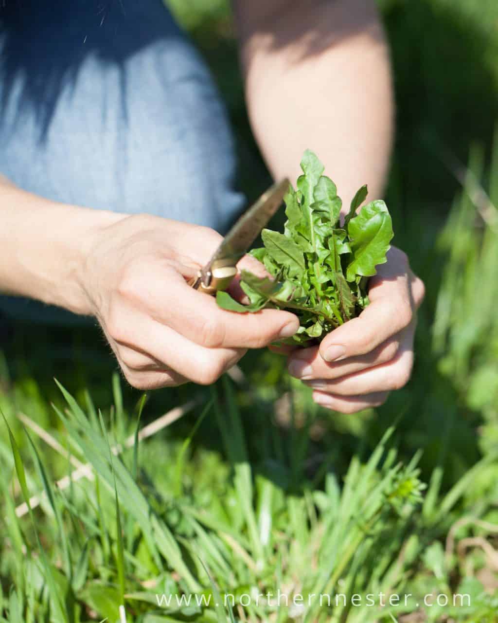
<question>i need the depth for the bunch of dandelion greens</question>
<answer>It's 21.8 inches away.</answer>
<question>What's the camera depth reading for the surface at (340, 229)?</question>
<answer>Roughly 21.5 inches.</answer>
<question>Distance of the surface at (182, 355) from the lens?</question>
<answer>The surface at (182, 355) sits about 20.1 inches away.</answer>
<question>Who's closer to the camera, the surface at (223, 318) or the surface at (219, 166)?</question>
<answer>The surface at (223, 318) sits closer.</answer>
